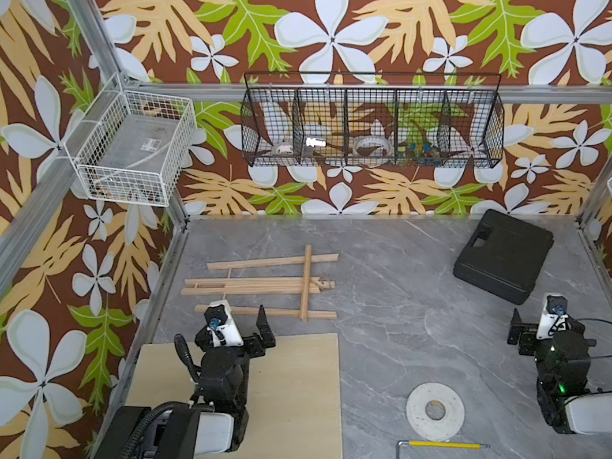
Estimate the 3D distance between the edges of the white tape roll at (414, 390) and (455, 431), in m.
0.113
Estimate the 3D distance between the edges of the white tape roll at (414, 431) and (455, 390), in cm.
12.3
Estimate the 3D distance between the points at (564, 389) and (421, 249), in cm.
52.7
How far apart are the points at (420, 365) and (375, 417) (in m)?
0.154
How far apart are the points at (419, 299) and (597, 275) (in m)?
0.499
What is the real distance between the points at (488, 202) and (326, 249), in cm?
49.1
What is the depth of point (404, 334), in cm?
99.8
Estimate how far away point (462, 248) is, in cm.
109.7
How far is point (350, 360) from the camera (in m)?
0.954
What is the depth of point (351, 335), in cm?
99.6
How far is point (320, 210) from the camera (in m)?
1.259
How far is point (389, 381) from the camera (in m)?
0.924
